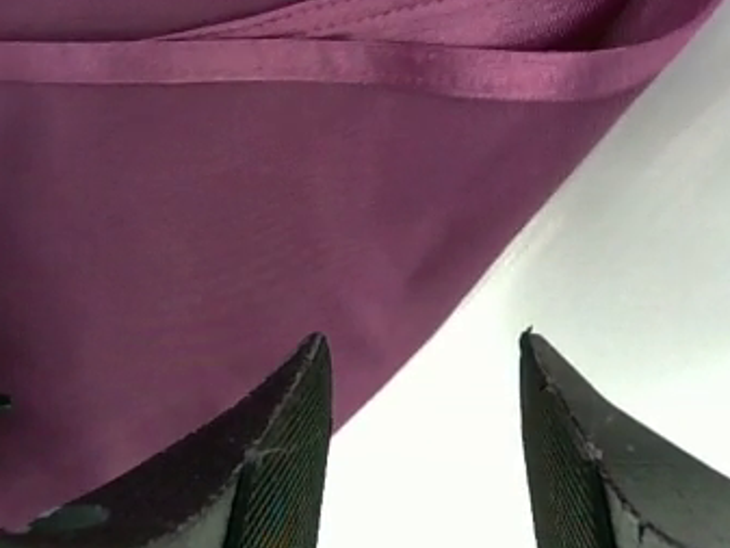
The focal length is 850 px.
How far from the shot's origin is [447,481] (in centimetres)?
22.0

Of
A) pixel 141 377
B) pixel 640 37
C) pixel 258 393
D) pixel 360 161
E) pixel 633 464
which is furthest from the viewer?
pixel 141 377

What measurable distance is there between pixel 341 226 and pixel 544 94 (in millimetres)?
53

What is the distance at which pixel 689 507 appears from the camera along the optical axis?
6.8 centimetres

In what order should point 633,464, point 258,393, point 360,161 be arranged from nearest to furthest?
1. point 633,464
2. point 258,393
3. point 360,161

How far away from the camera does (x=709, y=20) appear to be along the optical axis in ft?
0.479

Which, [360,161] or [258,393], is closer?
[258,393]

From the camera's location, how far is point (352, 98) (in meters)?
0.170

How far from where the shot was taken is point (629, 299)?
180 millimetres

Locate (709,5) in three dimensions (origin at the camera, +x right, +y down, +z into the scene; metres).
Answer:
(0.061, -0.047, 0.141)

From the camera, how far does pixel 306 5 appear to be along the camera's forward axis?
0.533 feet

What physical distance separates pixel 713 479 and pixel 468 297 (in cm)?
11.2

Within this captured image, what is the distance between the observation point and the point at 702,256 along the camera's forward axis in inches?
6.70

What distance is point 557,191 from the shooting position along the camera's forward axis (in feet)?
0.561

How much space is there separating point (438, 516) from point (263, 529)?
0.145 metres

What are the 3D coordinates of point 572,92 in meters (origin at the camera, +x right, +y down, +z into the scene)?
(0.040, -0.035, 0.157)

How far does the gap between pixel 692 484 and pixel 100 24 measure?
0.150m

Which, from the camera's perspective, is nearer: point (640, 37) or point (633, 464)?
point (633, 464)

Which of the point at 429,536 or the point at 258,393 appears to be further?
the point at 429,536

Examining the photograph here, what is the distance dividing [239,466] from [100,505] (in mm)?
15

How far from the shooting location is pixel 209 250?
7.68 inches

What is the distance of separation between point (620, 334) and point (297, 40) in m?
0.094

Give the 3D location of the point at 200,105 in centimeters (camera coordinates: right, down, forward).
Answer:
(-3.4, -3.6, 17.9)
